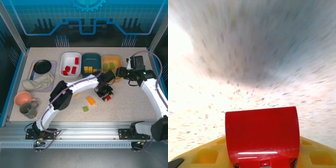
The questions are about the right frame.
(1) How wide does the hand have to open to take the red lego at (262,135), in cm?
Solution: Approx. 3.0 centimetres
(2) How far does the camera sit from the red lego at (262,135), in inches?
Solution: Approx. 2.4 inches
